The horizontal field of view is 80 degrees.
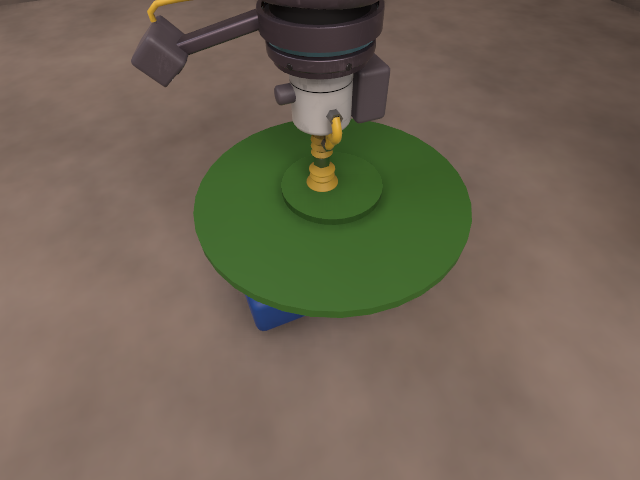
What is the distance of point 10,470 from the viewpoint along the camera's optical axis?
28.7cm

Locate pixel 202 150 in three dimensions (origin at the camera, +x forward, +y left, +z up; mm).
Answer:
(542, 167, 127)

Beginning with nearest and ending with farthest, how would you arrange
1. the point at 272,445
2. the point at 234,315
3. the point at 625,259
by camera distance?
1. the point at 272,445
2. the point at 234,315
3. the point at 625,259

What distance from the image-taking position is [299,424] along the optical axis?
30.5 cm

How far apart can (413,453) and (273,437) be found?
0.355 ft

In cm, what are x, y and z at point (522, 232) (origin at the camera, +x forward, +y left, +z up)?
(43.4, -23.0, 0.9)

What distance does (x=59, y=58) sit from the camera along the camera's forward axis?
740 mm

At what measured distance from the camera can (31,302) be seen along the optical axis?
1.254 ft

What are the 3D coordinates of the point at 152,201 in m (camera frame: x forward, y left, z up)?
(0.475, 0.208, 0.048)

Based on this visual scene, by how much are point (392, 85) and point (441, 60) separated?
5.40 inches

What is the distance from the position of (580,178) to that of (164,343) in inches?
20.81

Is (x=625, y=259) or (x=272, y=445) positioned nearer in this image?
(x=272, y=445)

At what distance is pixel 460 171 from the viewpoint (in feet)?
1.656

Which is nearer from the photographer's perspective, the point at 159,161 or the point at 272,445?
the point at 272,445

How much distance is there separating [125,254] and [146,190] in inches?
4.12

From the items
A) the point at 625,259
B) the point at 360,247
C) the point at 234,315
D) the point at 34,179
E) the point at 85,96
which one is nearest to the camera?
the point at 360,247

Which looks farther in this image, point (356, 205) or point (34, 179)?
point (34, 179)

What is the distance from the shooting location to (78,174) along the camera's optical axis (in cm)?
51.1

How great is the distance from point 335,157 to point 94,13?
2.980 ft

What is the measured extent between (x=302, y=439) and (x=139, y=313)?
19.7 centimetres

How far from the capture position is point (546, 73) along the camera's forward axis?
0.675 metres

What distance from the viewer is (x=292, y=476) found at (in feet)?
0.925

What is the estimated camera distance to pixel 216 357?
34.2cm
